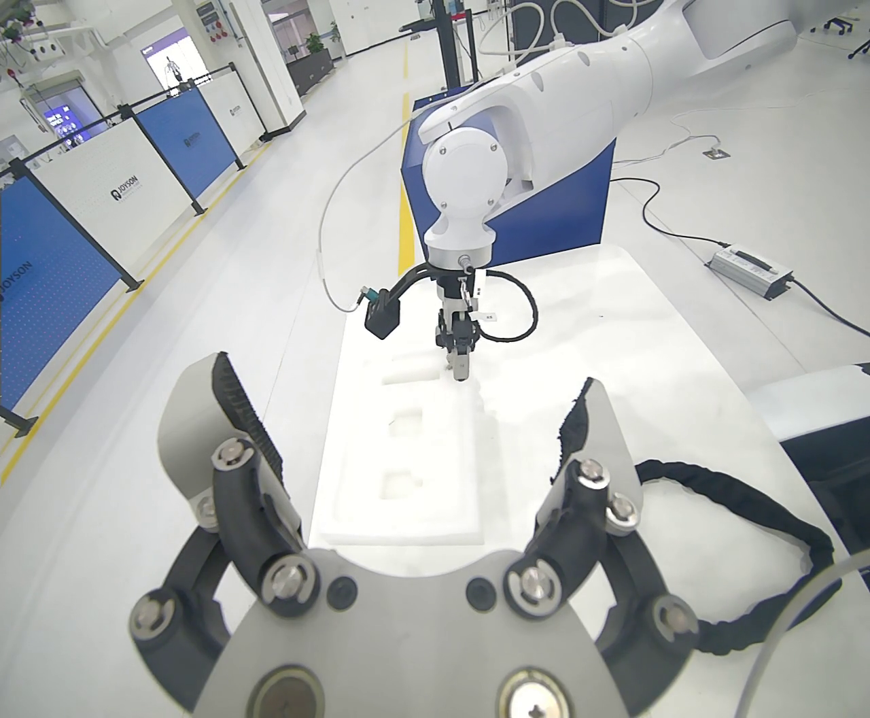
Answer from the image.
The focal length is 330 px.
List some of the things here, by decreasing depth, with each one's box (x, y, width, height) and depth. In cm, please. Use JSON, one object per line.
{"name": "green potted plant", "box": [306, 32, 19, 22], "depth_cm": 566.6}
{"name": "white barrier panel", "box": [199, 71, 66, 85], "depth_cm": 441.7}
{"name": "wall display screen", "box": [141, 28, 66, 61], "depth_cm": 405.0}
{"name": "blue barrier panel", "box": [138, 88, 97, 109], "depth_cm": 357.8}
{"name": "white barrier panel", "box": [35, 120, 155, 148], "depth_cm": 275.6}
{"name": "silver power adapter", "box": [706, 245, 87, 55], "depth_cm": 113.7}
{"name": "blue barrier panel", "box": [402, 88, 213, 178], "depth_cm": 68.7}
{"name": "white foam tray", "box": [315, 321, 168, 224], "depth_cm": 42.6}

